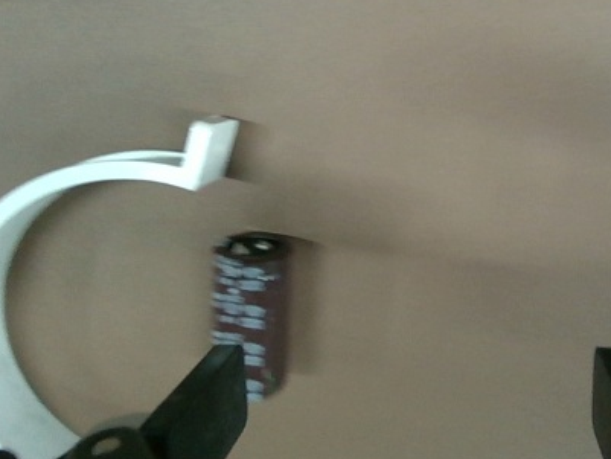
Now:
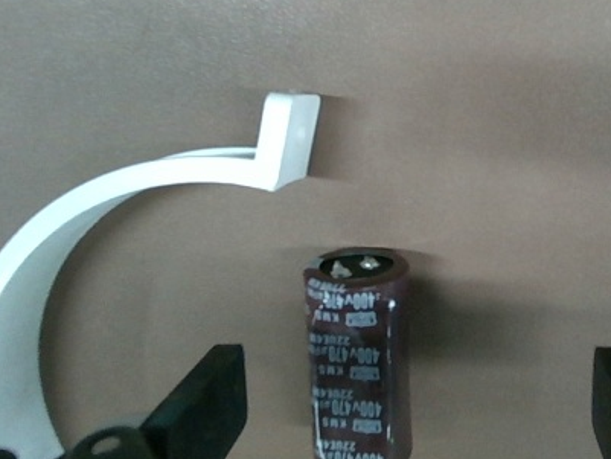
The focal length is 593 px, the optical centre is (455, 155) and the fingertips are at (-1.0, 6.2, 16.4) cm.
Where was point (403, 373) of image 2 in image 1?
[284, 324]
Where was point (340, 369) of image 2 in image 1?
[234, 319]
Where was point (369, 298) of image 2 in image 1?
[260, 271]
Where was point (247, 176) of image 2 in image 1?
[173, 178]
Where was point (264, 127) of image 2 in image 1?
[189, 144]
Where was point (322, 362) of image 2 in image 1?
[220, 312]
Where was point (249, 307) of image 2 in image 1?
[170, 268]
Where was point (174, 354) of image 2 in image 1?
[109, 300]
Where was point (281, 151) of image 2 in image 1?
[201, 163]
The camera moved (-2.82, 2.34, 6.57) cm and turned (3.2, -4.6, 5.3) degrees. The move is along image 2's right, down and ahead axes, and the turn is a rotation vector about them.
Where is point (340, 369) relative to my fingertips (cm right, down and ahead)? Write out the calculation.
Match in image 1: (234, 319)
Lens distortion: small
With the camera's turn undone = (234, 319) rotated by (-3.2, 4.6, -5.3) degrees = (301, 368)
Shift in x = 301 - 340 = -39 px
Pixels from centre = 301 - 455 = -154 px
Depth = (focal length * move right - pixels from centre * move ahead) / shift = (593 * (-2.82) - (-154) * 6.57) / (-39) = (-1672.26 - (-1011.78)) / (-39) = -660.48 / (-39) = 16.9 cm
Right of the camera = (x - centre x) * depth / focal length = (340 - 455) * 16.9 / 593 = -3.3 cm
Down from the camera = (y - centre y) * depth / focal length = (369 - 155) * 16.9 / 593 = 6.1 cm
Offset = (right, down, depth) - fingertips = (-3.3, 6.1, 16.9) - (-1.0, 6.2, 16.4) = (-2.3, -0.1, 0.5) cm
Would closing now pinch that exact spot? maybe
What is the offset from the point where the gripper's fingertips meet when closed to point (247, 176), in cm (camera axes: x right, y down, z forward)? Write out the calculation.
Match in image 1: (173, 178)
Lens distortion: small
With the camera's turn undone = (173, 178) rotated by (-3.2, 4.6, -5.3) degrees = (233, 233)
Shift in y = 233 - 176 = 57 px
Pixels from centre = 233 - 155 = 78 px
Depth = (focal length * move down - pixels from centre * move ahead) / shift = (593 * 2.34 - 78 * 6.57) / 57 = (1387.62 - 512.46) / 57 = 875.16 / 57 = 15.4 cm
Right of the camera = (x - centre x) * depth / focal length = (247 - 455) * 15.4 / 593 = -5.4 cm
Down from the camera = (y - centre y) * depth / focal length = (176 - 155) * 15.4 / 593 = 0.5 cm
Offset = (right, down, depth) - fingertips = (-5.4, 0.5, 15.4) - (-1.0, 6.2, 16.4) = (-4.4, -5.7, -1.0) cm
Would closing now pinch that exact spot? no
